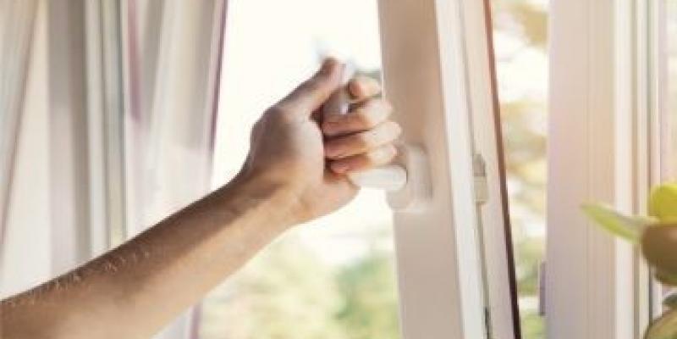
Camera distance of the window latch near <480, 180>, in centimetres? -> It's roughly 164.4 cm from the lens.
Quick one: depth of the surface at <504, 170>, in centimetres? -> Roughly 166.3 cm from the viewpoint.
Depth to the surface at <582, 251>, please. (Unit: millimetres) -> It's roughly 1579 mm from the lens.
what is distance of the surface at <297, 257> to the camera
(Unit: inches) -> It's about 82.2 in away.
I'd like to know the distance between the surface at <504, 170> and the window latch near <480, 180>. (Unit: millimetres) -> Around 36 mm.
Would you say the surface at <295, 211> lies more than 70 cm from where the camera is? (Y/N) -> Y
